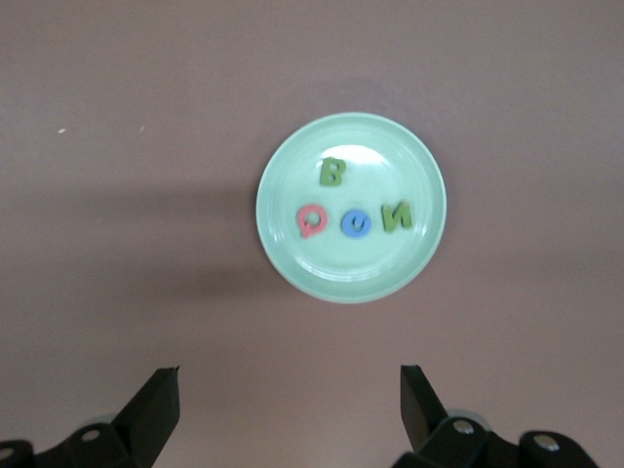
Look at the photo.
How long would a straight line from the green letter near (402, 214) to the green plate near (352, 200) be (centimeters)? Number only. 5.6
